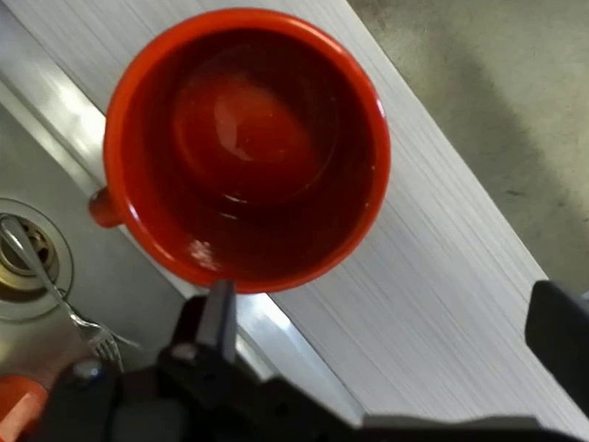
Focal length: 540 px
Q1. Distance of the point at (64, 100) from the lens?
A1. 24.1 centimetres

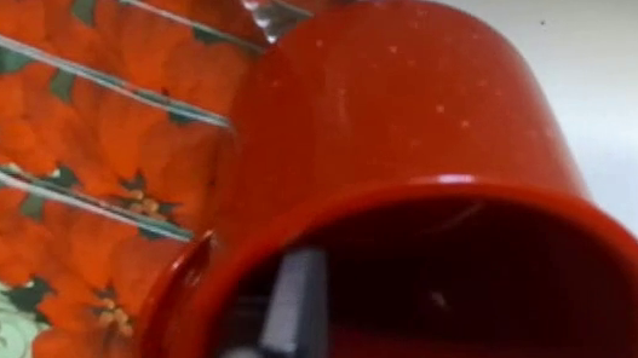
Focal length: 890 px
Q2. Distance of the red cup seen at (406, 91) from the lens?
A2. 16.8 centimetres

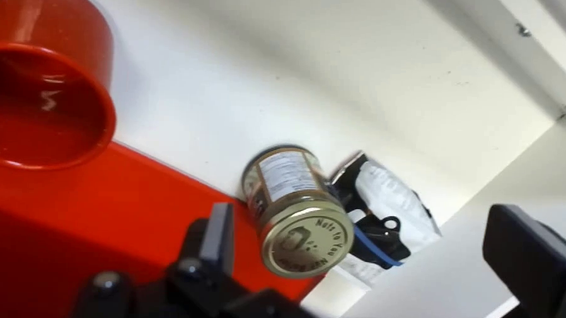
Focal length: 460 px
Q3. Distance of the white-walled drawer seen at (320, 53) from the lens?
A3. 36.5 centimetres

